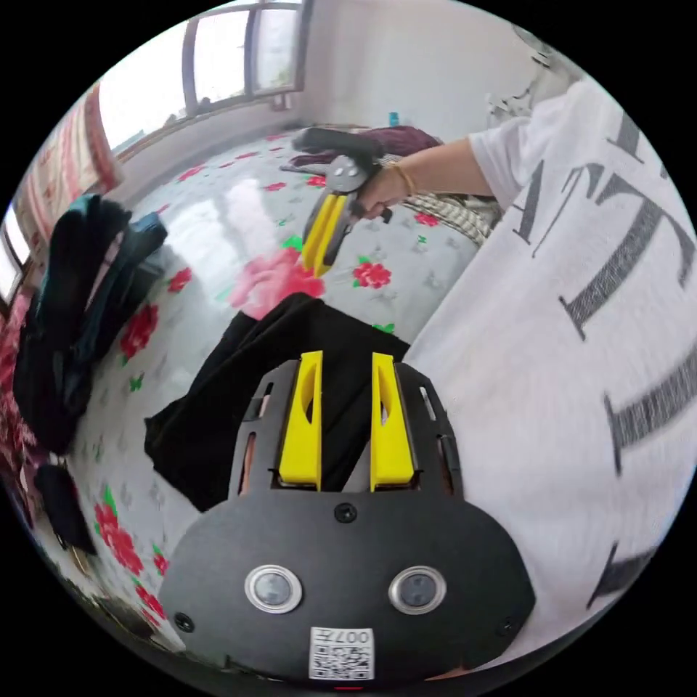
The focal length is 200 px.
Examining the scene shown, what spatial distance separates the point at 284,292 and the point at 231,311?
112 millimetres

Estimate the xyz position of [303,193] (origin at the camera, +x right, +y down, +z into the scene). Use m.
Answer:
(-0.155, -0.530, 0.544)

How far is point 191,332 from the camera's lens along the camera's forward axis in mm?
338

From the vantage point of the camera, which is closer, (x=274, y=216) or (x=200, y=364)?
(x=200, y=364)

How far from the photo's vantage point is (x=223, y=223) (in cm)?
47.2

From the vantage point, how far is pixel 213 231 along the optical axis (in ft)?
1.502

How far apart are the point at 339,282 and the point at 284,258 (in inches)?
5.76

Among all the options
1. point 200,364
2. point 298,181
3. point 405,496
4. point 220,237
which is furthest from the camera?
point 298,181

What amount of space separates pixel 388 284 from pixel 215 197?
0.767 metres

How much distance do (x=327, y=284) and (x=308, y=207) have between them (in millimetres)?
325

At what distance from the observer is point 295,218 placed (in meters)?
0.483

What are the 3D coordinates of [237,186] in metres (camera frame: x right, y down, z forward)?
(-0.449, -0.663, 0.575)

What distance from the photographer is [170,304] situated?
36.0cm

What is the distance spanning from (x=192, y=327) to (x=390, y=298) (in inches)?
16.17

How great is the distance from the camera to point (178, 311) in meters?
0.354

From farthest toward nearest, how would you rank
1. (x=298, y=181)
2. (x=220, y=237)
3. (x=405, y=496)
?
(x=298, y=181) → (x=220, y=237) → (x=405, y=496)

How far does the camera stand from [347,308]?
1.237ft

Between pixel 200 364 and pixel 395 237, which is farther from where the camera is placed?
pixel 395 237

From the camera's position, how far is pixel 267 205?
0.509 metres

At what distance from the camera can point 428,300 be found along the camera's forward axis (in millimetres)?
400

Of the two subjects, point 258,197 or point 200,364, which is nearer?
point 200,364

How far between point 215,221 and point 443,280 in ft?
2.277

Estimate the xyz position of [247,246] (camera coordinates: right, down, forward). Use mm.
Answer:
(-259, -268, 433)
